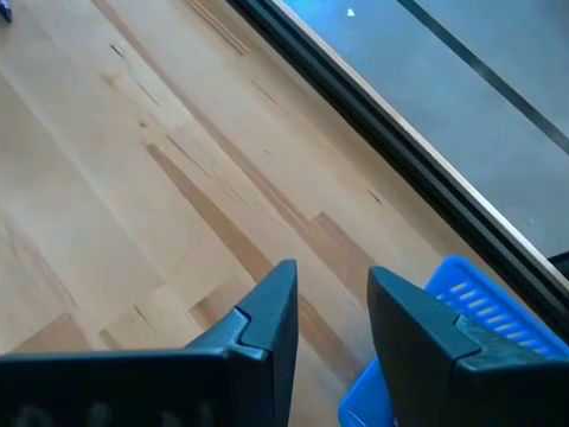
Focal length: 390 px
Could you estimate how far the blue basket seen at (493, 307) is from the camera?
From the lens, the blue basket seen at (493, 307) is about 8.5 inches away.
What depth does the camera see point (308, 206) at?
The distance from the camera to point (308, 206) is 11.0 inches.
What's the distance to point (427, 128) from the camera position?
Point (427, 128) is at a depth of 56.4 inches.
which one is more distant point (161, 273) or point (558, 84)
Ranking point (161, 273) and point (558, 84) by depth, the farther comes out as point (558, 84).
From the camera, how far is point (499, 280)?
The depth of point (499, 280) is 10.8 inches.
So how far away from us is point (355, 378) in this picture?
The photo places point (355, 378) at a depth of 9.4 inches.
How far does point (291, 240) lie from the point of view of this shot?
Point (291, 240) appears at a camera distance of 10.5 inches.
